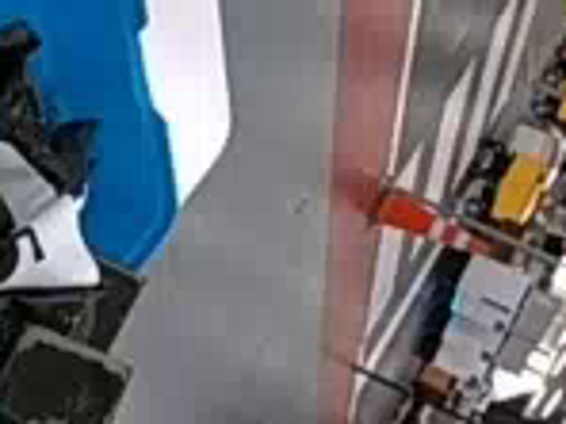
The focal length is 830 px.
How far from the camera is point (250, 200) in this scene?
11.253 feet

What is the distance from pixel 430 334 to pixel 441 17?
534.3 centimetres

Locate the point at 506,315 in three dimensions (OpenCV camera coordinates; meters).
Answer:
(2.478, 1.155, 9.142)

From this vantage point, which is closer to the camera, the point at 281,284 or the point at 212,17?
the point at 212,17

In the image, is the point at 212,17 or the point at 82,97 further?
the point at 212,17

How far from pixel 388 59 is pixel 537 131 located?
5.043 metres

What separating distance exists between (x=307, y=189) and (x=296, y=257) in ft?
1.508

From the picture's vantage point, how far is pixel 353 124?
4.216 m

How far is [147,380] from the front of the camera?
128.63 inches

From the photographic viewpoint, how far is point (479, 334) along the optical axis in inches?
361.40

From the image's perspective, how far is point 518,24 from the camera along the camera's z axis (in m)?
6.961

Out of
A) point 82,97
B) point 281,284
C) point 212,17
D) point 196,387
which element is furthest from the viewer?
point 281,284

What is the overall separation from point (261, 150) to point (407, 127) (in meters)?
2.057

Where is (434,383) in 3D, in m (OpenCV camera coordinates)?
(1.701, 1.949, 9.234)

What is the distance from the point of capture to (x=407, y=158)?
5559 millimetres

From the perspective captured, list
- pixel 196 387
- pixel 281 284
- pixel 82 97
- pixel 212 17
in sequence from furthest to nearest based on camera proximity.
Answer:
pixel 281 284
pixel 196 387
pixel 212 17
pixel 82 97

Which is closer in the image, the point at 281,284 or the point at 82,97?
the point at 82,97

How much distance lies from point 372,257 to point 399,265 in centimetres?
90.0

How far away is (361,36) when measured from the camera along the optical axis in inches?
148.74

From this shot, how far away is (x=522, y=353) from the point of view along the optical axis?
9181mm

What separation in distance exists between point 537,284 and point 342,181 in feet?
18.025

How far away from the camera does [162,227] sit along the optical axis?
66.2cm

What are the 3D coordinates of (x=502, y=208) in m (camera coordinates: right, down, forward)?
(2.268, -0.028, 8.598)
